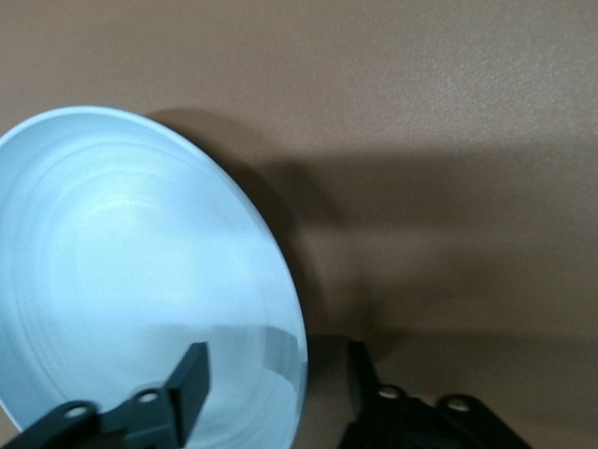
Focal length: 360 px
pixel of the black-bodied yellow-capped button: not found
